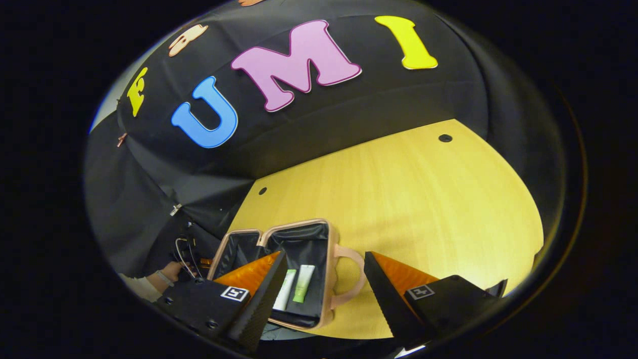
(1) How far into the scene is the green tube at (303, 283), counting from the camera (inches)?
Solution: 12.3 in.
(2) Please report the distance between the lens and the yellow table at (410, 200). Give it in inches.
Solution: 14.7 in.
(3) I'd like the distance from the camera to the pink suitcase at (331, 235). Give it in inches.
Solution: 14.2 in.
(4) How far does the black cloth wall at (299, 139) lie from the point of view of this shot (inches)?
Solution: 24.5 in.
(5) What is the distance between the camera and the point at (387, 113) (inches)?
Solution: 20.2 in.
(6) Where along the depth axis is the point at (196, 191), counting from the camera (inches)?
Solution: 27.4 in.
